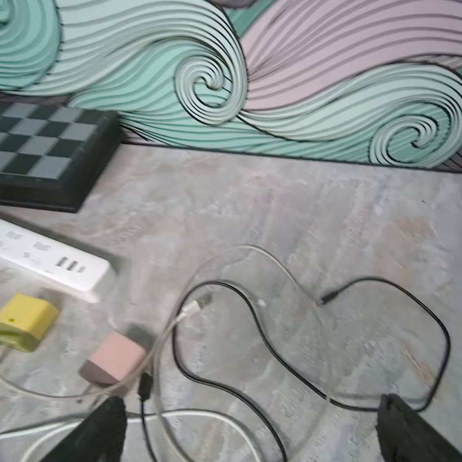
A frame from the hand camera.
- Checking alignment with the yellow charger at column 18, row 328: does the arm go left or right? Reply in plain English.
- The lateral correction needed for the yellow charger at column 18, row 328 is to the left.
- How far does the hand need to go straight ahead to be even with the yellow charger at column 18, row 328? Round it. Reply in plain English.
- The forward distance from the fingertips along the approach axis to the yellow charger at column 18, row 328 is 15 cm.
- Would the gripper have to move left or right to meet the pink charger at column 119, row 354? Reply in plain English.
- Relative to the end effector, the pink charger at column 119, row 354 falls on the left.
- In gripper-forward terms, how far away is the pink charger at column 119, row 354 from the tips? Round it. Reply in plain English.
- The along-axis distance from the fingertips to the pink charger at column 119, row 354 works out to 13 cm.
